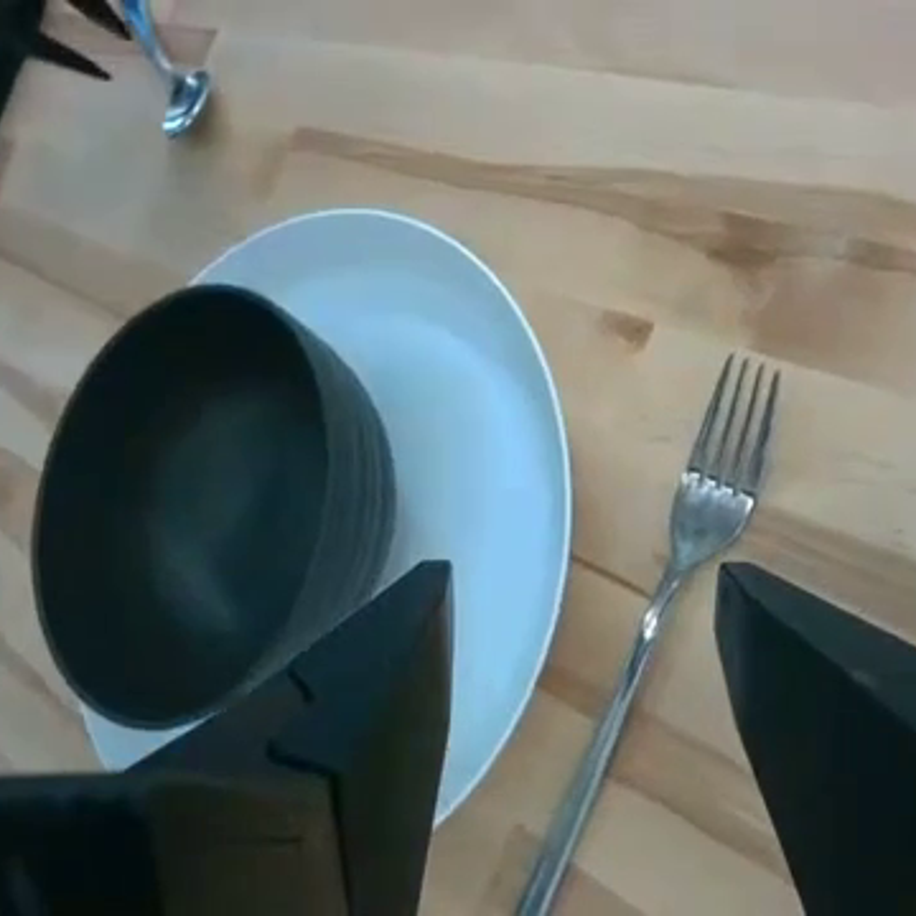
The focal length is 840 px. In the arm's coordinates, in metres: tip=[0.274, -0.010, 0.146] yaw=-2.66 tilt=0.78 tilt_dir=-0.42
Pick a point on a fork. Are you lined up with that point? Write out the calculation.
Fork: at (665, 591)
Spot straight below the gripper: (850, 624)
Gap right in the image ≈ -0.055 m
Gap up in the image ≈ 0.011 m
Image right, in the arm's axes = (cos(yaw), sin(yaw)) = (cos(-2.66), sin(-2.66)) = (-0.886, -0.463)
Image up, in the arm's axes = (-sin(yaw), cos(yaw)) = (0.463, -0.886)
Move = gap right * image right + gap up * image up = -0.055 * (-0.886, -0.463) + 0.011 * (0.463, -0.886) = (0.054, 0.016) m
Target = tip + move = (0.274, -0.010) + (0.054, 0.016) = (0.328, 0.006) m
Distance to move = sqrt(0.054^2 + 0.016^2) = 0.056 m
Lined up (within 0.02 m)? 0.056 >= 0.02, so no
